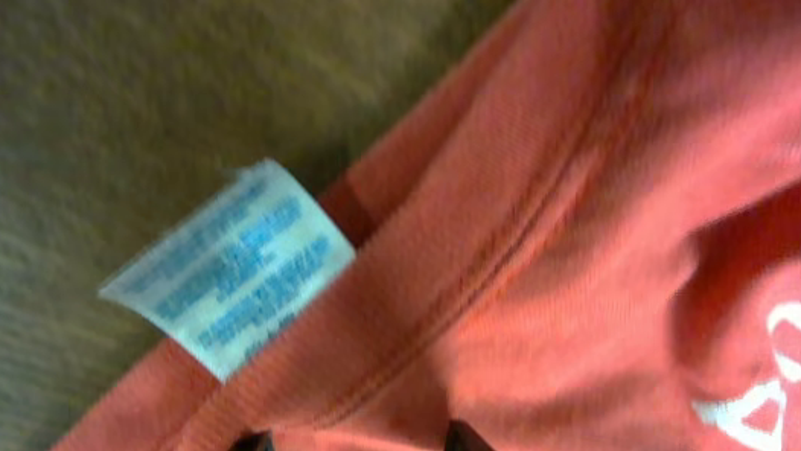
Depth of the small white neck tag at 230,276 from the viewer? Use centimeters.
8.7cm from the camera.
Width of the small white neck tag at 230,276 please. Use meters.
Probably around 0.034m.
